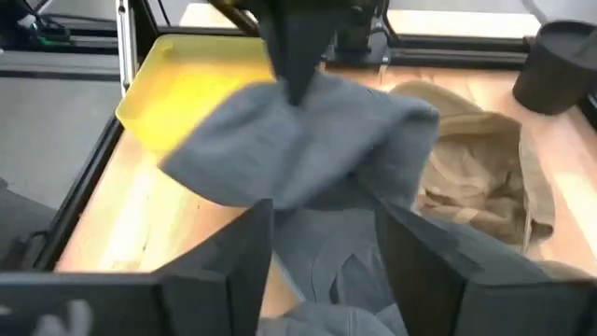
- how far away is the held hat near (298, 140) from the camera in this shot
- 8.2 in
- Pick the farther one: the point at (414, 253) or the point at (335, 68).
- the point at (335, 68)
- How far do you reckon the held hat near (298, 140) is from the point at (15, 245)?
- 13.4 in
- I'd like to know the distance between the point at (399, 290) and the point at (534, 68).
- 20.3 in
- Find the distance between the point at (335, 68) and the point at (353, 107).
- 14.0 in
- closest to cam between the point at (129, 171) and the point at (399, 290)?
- the point at (399, 290)
